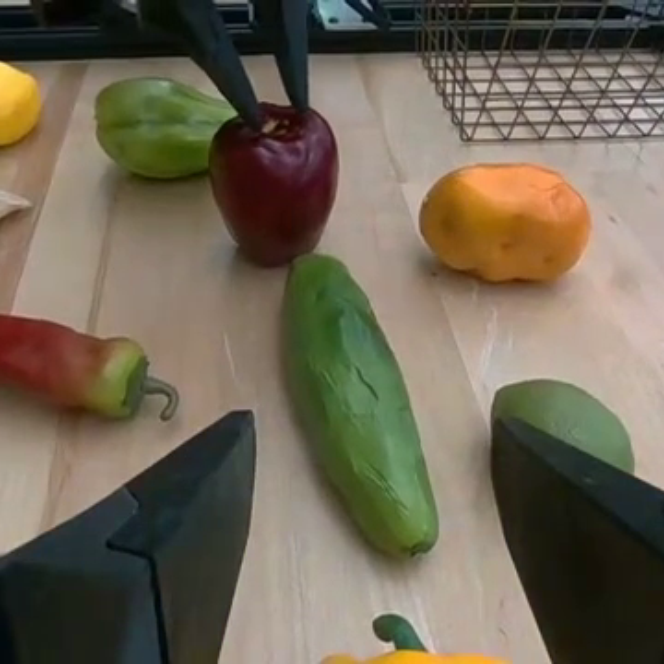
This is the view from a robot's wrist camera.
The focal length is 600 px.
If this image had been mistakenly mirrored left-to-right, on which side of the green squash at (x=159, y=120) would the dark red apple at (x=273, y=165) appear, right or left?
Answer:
Left.
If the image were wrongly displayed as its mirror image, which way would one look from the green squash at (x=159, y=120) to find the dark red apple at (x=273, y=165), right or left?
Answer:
Left.
